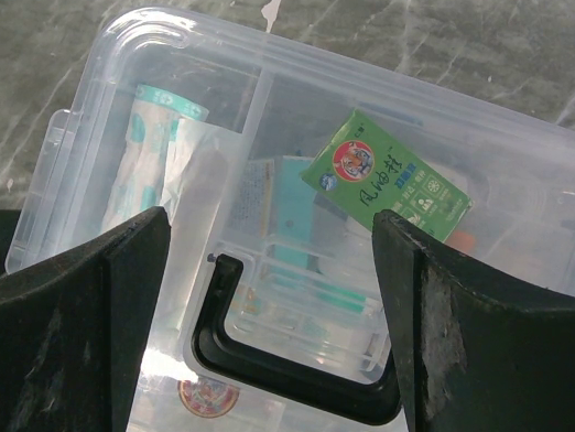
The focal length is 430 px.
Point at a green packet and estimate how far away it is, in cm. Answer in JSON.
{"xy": [365, 171], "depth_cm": 16.0}
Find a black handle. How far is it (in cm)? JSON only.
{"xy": [372, 405], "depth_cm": 15.3}
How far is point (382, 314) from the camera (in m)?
0.155
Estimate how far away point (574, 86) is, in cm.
27.6
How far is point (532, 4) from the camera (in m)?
0.276
